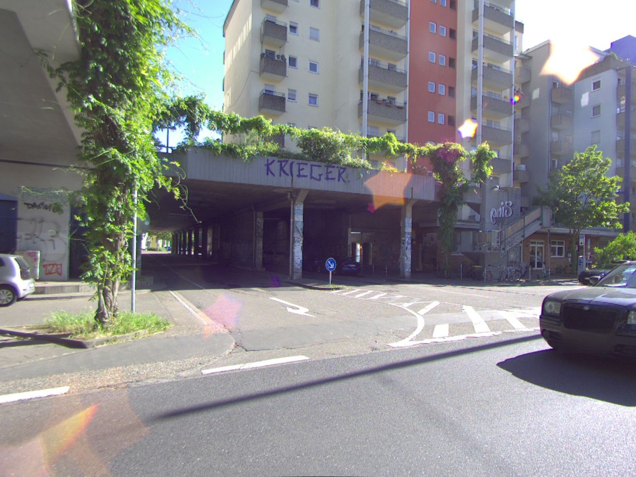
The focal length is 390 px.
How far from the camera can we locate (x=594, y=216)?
1110 inches

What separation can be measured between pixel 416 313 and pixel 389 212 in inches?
983

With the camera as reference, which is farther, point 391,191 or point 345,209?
point 345,209

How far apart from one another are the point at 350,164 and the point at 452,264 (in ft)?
45.2

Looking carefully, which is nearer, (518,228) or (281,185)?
(281,185)

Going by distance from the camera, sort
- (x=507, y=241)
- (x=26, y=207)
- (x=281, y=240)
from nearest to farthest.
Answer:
1. (x=26, y=207)
2. (x=507, y=241)
3. (x=281, y=240)

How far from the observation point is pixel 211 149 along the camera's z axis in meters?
18.8

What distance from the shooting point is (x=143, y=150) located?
756cm

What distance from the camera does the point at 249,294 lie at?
1424cm

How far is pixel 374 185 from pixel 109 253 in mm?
17663

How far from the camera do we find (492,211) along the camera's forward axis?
26804 millimetres

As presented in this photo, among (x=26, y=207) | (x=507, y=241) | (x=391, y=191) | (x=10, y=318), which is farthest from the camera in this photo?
(x=507, y=241)

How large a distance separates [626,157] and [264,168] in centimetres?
4303

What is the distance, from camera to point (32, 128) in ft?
42.0

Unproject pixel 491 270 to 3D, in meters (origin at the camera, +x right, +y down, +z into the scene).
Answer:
(11.91, 2.08, 26.67)

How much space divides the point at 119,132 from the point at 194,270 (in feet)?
71.3

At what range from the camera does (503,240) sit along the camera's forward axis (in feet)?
82.2

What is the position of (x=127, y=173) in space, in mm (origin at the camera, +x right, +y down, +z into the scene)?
(-3471, -1133, 7208)

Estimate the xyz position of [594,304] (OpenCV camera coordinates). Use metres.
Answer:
(3.94, 0.90, 5.52)

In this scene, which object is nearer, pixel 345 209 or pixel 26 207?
pixel 26 207

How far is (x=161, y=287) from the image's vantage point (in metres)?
16.4

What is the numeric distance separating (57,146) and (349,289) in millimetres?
12696

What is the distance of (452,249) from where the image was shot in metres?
31.3
